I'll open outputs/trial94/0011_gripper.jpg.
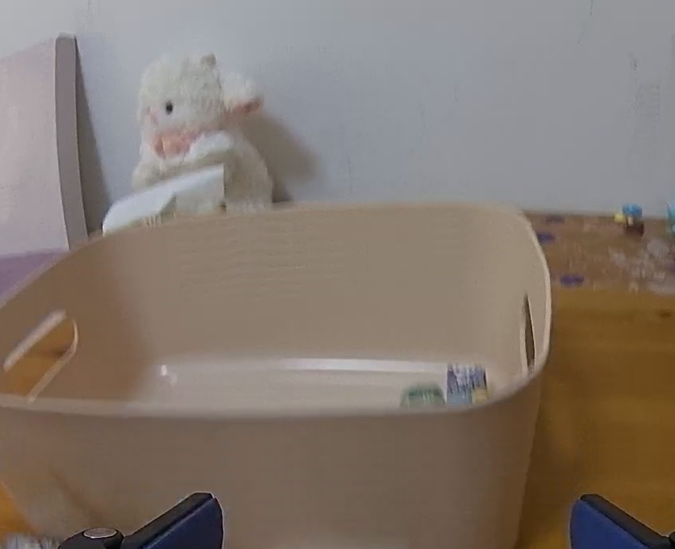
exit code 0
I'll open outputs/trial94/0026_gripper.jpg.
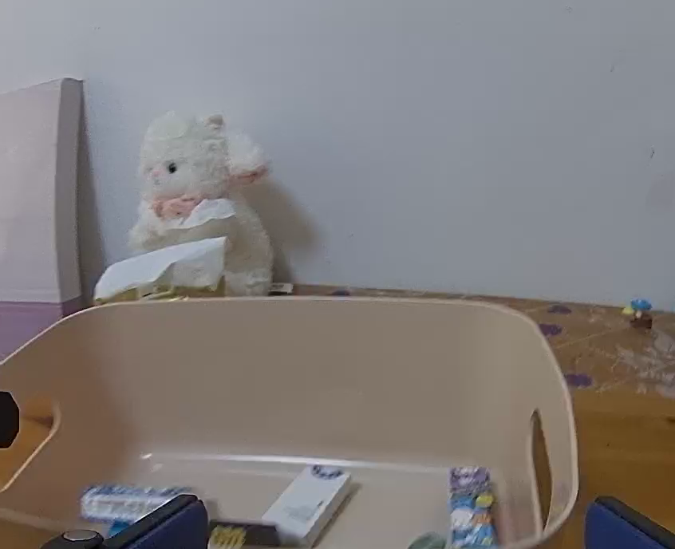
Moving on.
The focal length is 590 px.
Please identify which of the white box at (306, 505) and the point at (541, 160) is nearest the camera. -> The white box at (306, 505).
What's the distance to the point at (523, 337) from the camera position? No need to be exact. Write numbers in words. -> Three hundred eight millimetres.
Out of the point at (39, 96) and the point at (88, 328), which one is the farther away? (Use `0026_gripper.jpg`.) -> The point at (39, 96).
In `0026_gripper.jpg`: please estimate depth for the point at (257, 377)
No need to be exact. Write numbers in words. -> Three hundred seventy-one millimetres.
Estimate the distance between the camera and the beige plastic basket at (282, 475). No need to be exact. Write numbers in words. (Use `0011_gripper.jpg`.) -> Two hundred two millimetres.
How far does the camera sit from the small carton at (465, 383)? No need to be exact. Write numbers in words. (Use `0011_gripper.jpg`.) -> Three hundred forty-one millimetres.
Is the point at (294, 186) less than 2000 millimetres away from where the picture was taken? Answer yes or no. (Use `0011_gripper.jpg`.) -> Yes.
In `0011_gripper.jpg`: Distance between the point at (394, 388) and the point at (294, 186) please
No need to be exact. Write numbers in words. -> Four hundred twelve millimetres.
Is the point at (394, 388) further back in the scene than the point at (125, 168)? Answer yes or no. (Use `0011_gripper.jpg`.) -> No.
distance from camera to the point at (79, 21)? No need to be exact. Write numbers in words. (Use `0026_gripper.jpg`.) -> Seven hundred one millimetres.
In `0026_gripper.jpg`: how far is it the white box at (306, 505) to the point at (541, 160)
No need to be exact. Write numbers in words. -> Four hundred thirty-seven millimetres.
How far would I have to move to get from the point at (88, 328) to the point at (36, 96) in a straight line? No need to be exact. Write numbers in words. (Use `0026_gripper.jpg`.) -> Five hundred eight millimetres.
